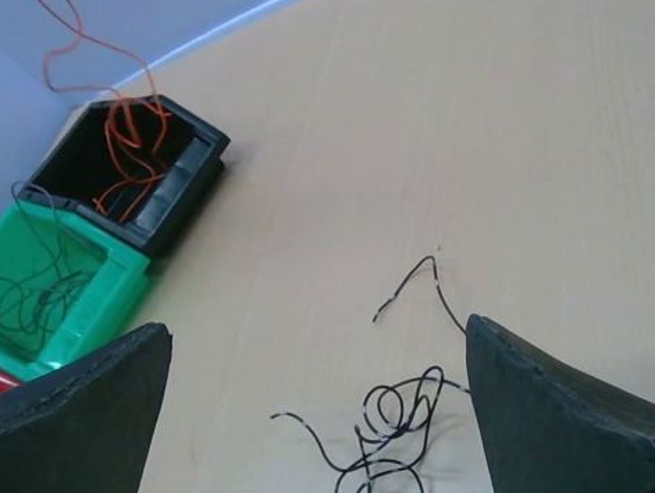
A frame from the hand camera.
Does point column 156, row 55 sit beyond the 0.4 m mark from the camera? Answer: yep
